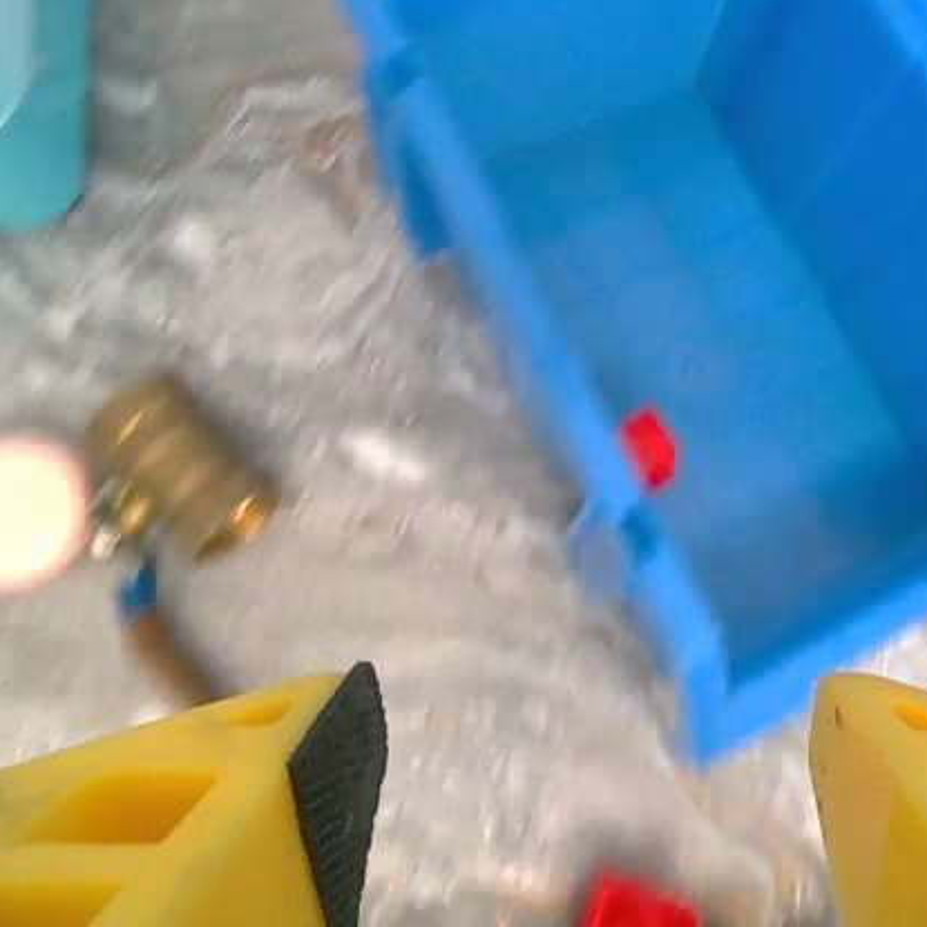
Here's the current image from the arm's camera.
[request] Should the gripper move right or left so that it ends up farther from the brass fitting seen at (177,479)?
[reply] right
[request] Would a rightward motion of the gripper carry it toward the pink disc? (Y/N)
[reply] N
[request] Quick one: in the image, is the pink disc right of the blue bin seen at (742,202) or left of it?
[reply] left
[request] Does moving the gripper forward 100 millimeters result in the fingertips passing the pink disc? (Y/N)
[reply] N
